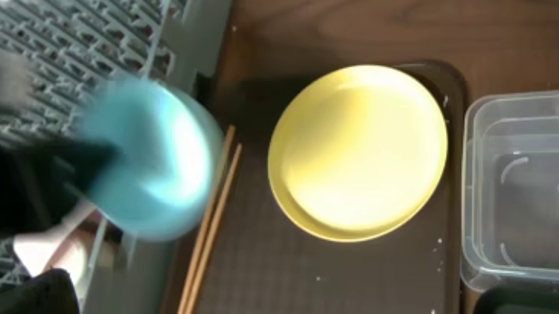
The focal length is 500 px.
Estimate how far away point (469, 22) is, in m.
0.520
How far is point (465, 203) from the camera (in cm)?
38.7
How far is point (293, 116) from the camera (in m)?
0.549
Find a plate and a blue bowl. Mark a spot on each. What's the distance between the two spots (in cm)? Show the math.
Plate: pixel (357, 153), depth ≈ 50.8 cm
Blue bowl: pixel (143, 118), depth ≈ 41.3 cm
Difference across the image ≈ 18.9 cm
Depth difference = 50.8 − 41.3 = 9.5 cm
Total distance = √(difference across the image² + depth difference²) = √(18.9² + 9.5²) = 21.2 cm
